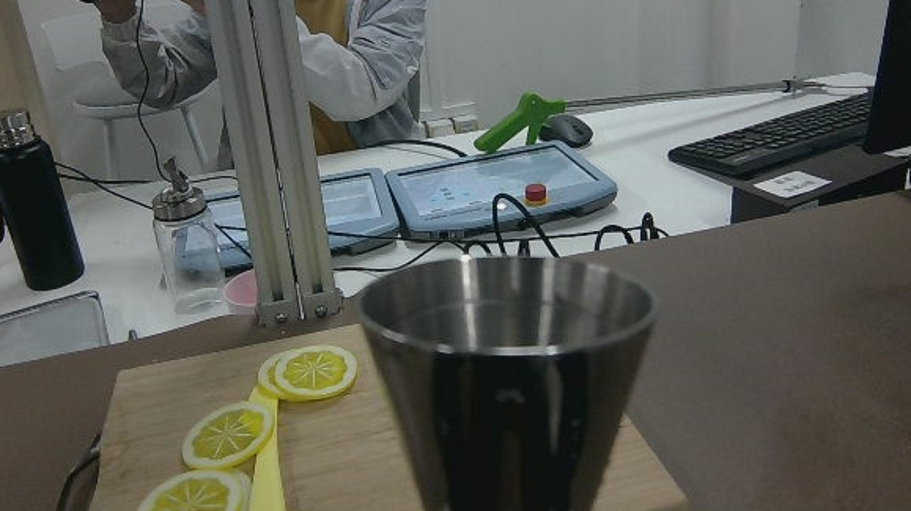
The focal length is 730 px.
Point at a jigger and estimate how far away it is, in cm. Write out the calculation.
Pixel: (507, 357)
Opposite edges: (389, 397), (627, 397)
Size in pixels = 627 − 389 = 238 px
Real size ≈ 4.4 cm
Depth = focal length × real size ÷ size in pixels = 730 × 4.4 ÷ 238 = 13.5 cm
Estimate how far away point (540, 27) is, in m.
2.65
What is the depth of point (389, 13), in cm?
137.0
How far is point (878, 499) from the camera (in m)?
0.40
